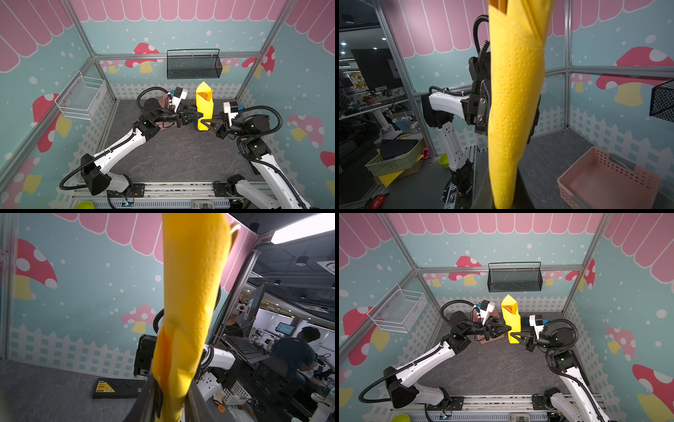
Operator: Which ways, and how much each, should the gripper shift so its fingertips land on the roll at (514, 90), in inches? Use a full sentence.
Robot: For the tool tip to get to the roll at (514, 90), move it 0.2 in to the right, 2.7 in up and 0.5 in back.
